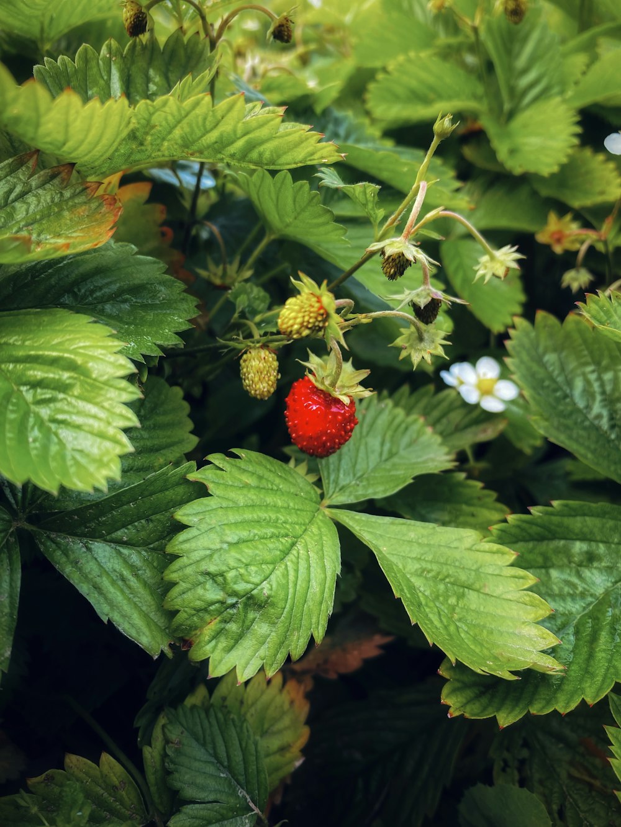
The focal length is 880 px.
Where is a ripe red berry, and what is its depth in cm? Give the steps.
Position in the image: (318, 419)
Opposite edges: (292, 385), (340, 446)
Span in pixels = sqrt((340 - 292)**2 + (446 - 385)**2) = 78 px
True span ~ 1.3 cm
Depth = focal length * true span / span in pixels = 880 * 1.3 / 78 = 14.7 cm
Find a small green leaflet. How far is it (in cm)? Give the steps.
Position in the image: (459, 591)
Opposite edges: (332, 509), (557, 669)
Span in pixels = sqrt((557 - 332)**2 + (669 - 509)**2) = 276 px
True span ~ 4.3 cm
Depth = focal length * true span / span in pixels = 880 * 4.3 / 276 = 13.7 cm
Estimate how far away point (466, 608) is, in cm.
13.7
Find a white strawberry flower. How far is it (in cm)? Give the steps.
Position in the image: (481, 384)
Opposite edges: (441, 370), (514, 397)
Span in pixels = sqrt((514 - 441)**2 + (397 - 370)**2) = 78 px
True span ~ 1.7 cm
Depth = focal length * true span / span in pixels = 880 * 1.7 / 78 = 19.2 cm
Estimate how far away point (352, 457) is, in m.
0.162
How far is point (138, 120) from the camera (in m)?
0.129
